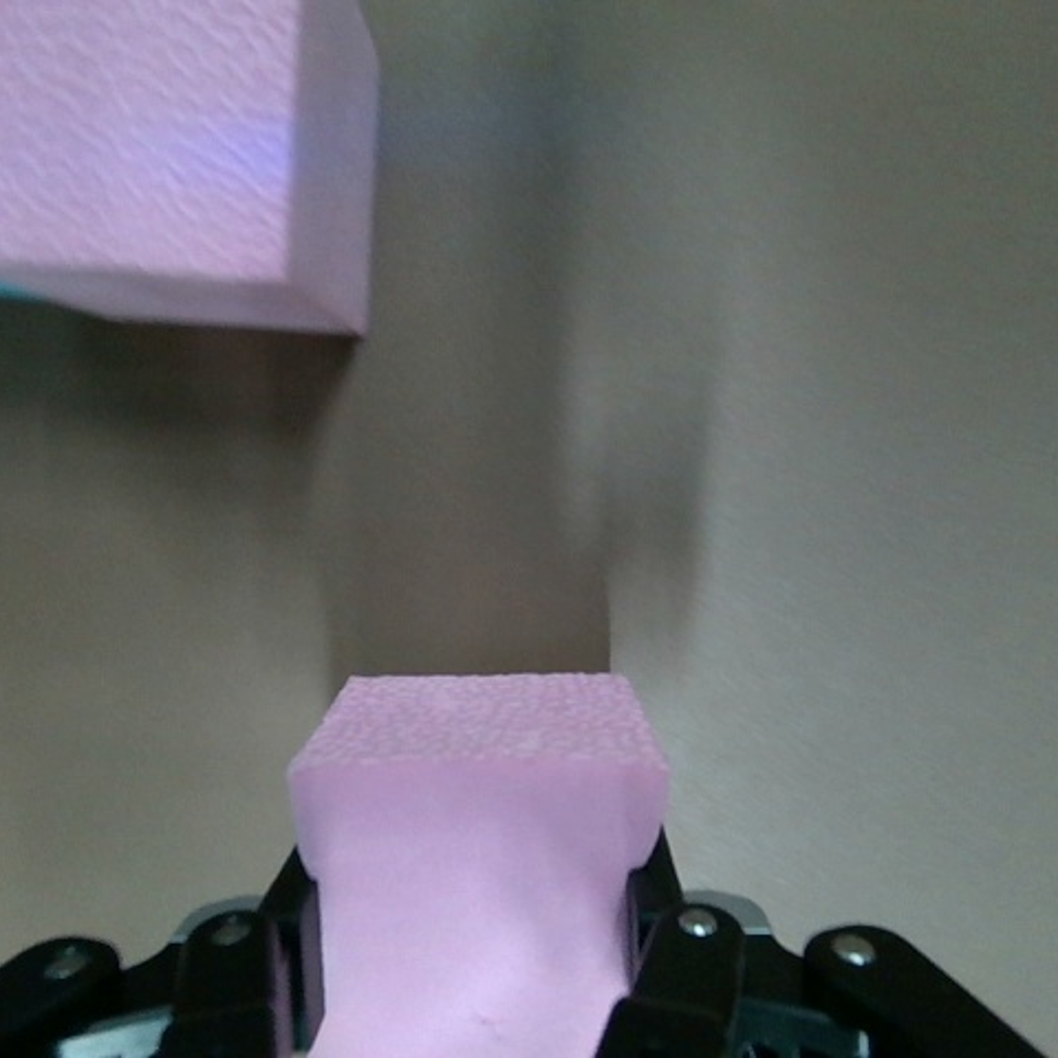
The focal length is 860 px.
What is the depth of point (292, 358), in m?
0.19
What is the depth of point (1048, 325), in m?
0.19
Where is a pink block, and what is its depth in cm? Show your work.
Pixel: (477, 814)
Edges: (307, 866), (640, 866)
Apparent size = 640 - 307 = 333 px
True size ≈ 5.2 cm
Depth = focal length * true size / apparent size = 860 * 5.2 / 333 = 13.4 cm
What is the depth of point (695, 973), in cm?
10.3
